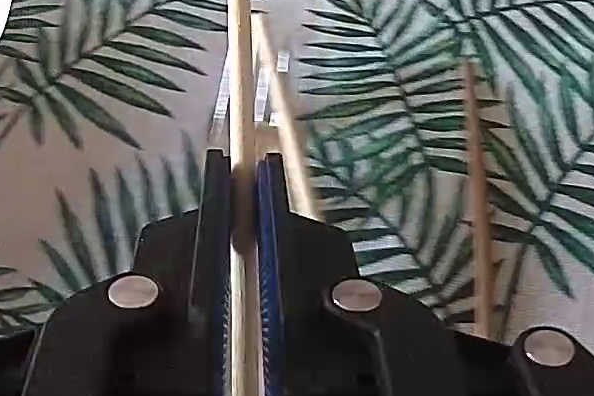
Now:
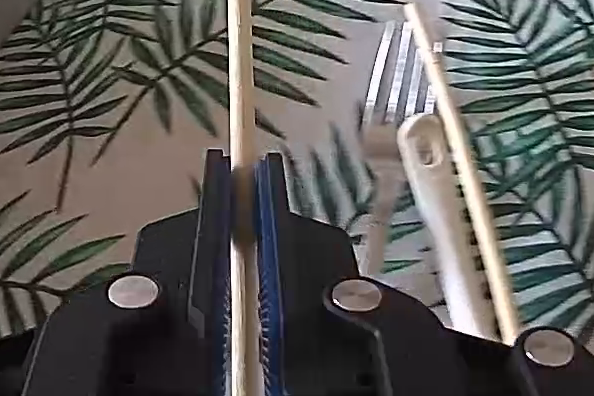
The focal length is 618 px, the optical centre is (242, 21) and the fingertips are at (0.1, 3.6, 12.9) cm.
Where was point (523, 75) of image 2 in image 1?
[380, 78]
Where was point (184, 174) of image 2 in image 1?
[50, 185]
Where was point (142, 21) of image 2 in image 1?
[26, 43]
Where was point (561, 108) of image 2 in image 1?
[418, 110]
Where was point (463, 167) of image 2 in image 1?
[299, 173]
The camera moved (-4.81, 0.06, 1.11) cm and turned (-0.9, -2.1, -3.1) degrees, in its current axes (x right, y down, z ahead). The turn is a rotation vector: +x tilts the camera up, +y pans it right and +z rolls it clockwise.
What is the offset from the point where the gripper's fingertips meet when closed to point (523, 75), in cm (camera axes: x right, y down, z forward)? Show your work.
Same point in image 1: (380, 78)
Lens distortion: too large to triangulate
Depth ≈ 22.1 cm
Right of the camera ≈ 10.9 cm
Down from the camera ≈ 2.1 cm
Offset = (right, down, depth) - fingertips = (10.9, 2.1, 22.1) - (0.1, 3.6, 12.9) = (10.8, -1.5, 9.2) cm
Between the fingers? no
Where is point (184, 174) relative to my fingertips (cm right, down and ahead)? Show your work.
Same point in image 1: (50, 185)
Lens distortion: too large to triangulate
Depth ≈ 21.7 cm
Right of the camera = (x - centre x) × depth / focal length = (184 - 242) × 21.7 / 618 = -2.0 cm
Down from the camera = (y - centre y) × depth / focal length = (174 - 21) × 21.7 / 618 = 5.4 cm
Offset = (right, down, depth) - fingertips = (-2.0, 5.4, 21.7) - (0.1, 3.6, 12.9) = (-2.1, 1.8, 8.8) cm
Between the fingers? no
